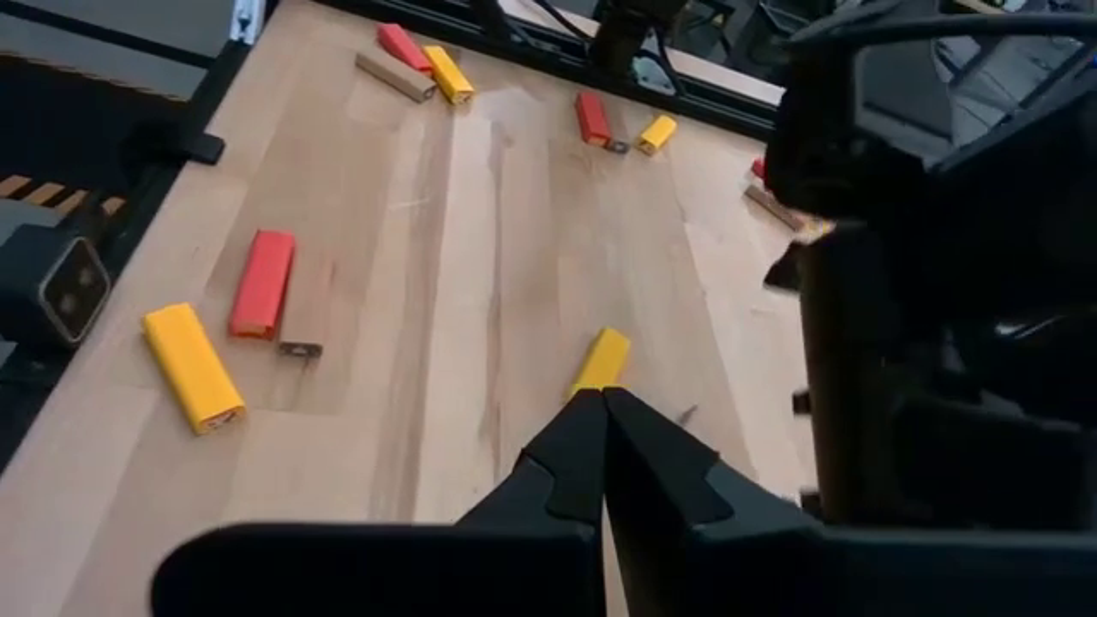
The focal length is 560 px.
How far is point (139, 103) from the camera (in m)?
1.491
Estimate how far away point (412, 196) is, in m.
0.440
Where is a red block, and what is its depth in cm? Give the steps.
Location: (261, 292)
Opposite edges: (242, 279), (283, 290)
Span in pixels = sqrt((283 - 242)^2 + (290 - 279)^2) = 42 px
Actual span: about 2.5 cm
Depth = focal length * actual span / span in pixels = 560 * 2.5 / 42 = 33.3 cm
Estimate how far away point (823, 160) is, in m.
0.211
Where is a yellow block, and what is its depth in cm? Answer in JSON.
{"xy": [184, 352], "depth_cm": 29.1}
